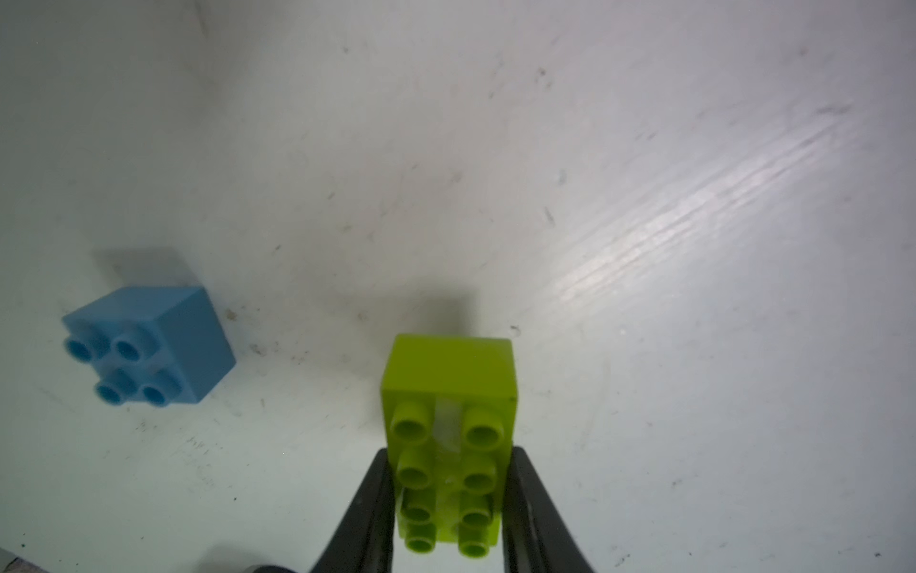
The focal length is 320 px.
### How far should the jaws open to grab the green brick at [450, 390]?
Roughly 2.9 centimeters

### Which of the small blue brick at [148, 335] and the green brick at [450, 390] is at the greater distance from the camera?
The small blue brick

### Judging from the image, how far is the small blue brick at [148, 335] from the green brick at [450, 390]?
Roughly 9.2 centimeters

